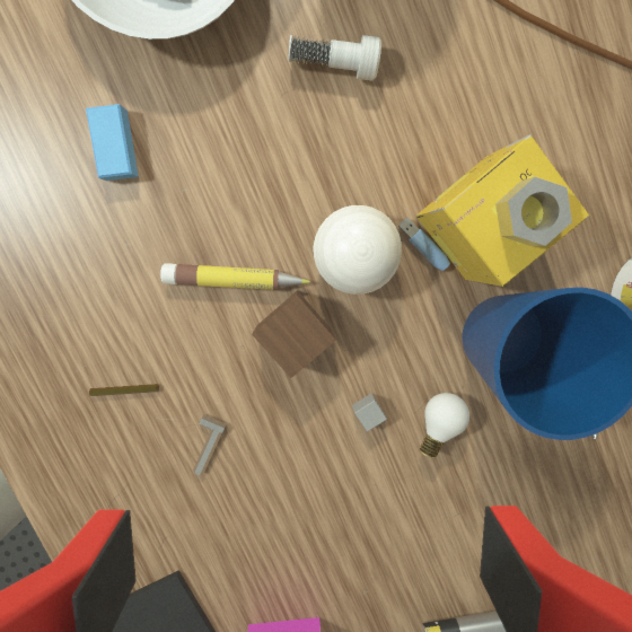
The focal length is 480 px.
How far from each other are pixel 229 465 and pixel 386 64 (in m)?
0.30

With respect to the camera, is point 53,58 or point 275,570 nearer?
point 53,58

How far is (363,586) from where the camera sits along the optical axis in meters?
0.37

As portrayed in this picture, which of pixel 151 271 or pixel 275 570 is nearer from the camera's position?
pixel 151 271

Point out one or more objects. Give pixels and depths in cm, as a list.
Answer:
- nut (551,211): 26.2 cm
- cup (555,358): 32.7 cm
- block (369,412): 33.5 cm
- marker (227,277): 32.2 cm
- hex key (209,442): 34.5 cm
- cube (293,334): 30.4 cm

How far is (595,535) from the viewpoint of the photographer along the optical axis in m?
0.37

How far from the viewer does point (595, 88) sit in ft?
1.07

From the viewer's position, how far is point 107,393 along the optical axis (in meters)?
0.34

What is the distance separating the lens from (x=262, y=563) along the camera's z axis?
367 mm

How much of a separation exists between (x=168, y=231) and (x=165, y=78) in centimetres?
10.0

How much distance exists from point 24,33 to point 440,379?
0.37m

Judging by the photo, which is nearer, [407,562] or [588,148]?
[588,148]

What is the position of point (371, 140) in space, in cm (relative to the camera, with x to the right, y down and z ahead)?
(3.8, -12.0, 32.6)

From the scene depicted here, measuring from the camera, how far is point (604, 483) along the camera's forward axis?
0.37 m

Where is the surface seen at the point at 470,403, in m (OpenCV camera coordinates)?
(0.114, 0.065, 0.354)

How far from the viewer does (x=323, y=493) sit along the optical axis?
0.36 m

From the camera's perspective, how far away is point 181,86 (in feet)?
1.04

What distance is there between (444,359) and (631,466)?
0.560 feet
